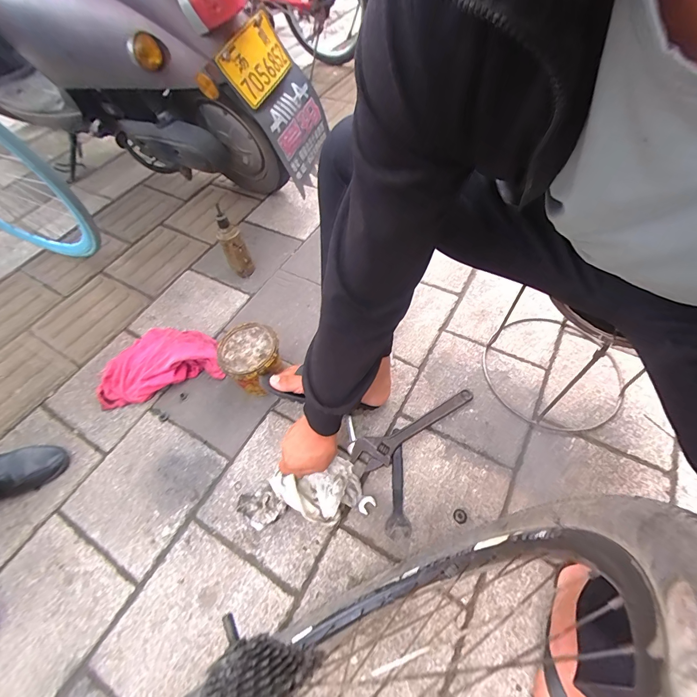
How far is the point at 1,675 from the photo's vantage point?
0.55m

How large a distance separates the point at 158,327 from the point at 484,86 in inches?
35.94

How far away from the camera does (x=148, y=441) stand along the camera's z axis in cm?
75.3

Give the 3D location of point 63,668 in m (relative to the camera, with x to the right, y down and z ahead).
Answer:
(-0.447, 0.502, 0.555)

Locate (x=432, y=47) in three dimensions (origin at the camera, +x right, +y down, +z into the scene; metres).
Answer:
(0.044, -0.158, 0.186)

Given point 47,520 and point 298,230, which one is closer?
point 47,520

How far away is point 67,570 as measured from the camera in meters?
0.63

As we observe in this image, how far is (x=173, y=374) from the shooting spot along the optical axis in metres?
0.80

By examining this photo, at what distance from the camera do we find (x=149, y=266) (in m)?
1.06

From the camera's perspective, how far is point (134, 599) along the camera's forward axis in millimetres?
601

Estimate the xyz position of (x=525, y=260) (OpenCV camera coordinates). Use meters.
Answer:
(0.241, -0.120, 0.481)

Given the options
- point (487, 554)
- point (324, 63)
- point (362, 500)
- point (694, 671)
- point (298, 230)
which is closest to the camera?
point (694, 671)

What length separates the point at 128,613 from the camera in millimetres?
590

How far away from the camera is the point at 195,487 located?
2.296 ft

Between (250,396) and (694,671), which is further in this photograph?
(250,396)

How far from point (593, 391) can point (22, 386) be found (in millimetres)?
1294

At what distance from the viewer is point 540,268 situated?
47.8 cm

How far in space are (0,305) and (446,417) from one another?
1184 millimetres

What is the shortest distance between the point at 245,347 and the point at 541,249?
56.3cm

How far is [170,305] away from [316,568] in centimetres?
75.5

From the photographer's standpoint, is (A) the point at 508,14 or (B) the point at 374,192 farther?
(B) the point at 374,192

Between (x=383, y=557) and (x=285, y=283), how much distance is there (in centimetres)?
70.8

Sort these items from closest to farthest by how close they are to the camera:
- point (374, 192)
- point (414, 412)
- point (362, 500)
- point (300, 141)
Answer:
point (374, 192)
point (362, 500)
point (414, 412)
point (300, 141)
